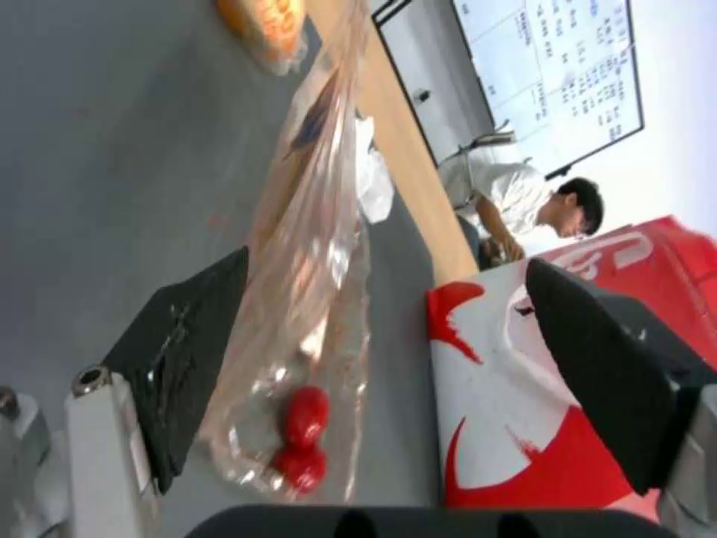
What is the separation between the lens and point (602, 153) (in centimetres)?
288.8

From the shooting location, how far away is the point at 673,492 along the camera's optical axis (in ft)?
0.24

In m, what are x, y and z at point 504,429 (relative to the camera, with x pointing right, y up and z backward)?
(0.137, -0.111, -0.337)

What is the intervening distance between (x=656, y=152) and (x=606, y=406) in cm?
359.9

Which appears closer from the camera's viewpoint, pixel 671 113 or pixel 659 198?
pixel 671 113

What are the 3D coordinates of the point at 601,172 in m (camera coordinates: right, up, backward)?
(2.010, 0.613, -2.967)

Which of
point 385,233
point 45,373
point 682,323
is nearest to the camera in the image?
point 45,373

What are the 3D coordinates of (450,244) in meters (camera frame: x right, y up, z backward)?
(0.191, 0.041, -0.747)

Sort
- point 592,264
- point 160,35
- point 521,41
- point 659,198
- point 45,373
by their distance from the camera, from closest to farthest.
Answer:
point 45,373
point 160,35
point 592,264
point 521,41
point 659,198

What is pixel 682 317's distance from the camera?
26.9cm

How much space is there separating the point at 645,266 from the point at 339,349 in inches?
10.31

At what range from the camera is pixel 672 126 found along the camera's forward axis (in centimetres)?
267.5

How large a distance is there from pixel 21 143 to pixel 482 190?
2.19 meters

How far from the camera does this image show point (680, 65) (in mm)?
2457

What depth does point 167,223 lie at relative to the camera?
0.19 meters

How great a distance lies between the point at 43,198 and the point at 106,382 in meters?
0.11

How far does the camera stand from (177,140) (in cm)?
20.7

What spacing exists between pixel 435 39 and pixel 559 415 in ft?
9.47

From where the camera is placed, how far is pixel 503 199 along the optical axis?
207.6 centimetres

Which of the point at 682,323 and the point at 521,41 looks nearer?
the point at 682,323

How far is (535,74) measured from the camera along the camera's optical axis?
8.892 ft

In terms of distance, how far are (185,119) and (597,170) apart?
3.49 m

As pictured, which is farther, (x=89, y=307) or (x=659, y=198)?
(x=659, y=198)
